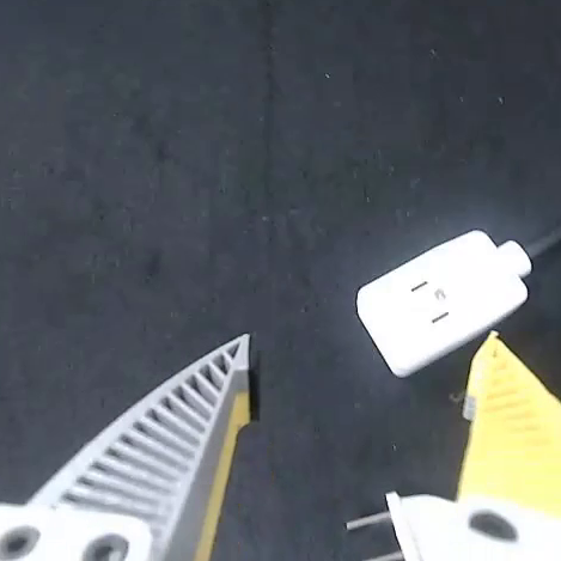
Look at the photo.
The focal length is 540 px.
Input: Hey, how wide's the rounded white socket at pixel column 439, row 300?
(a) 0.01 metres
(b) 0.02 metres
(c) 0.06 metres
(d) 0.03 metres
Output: d
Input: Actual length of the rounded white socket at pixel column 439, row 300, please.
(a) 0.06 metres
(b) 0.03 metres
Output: a
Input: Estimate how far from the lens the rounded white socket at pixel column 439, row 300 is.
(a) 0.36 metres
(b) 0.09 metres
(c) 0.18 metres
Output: c
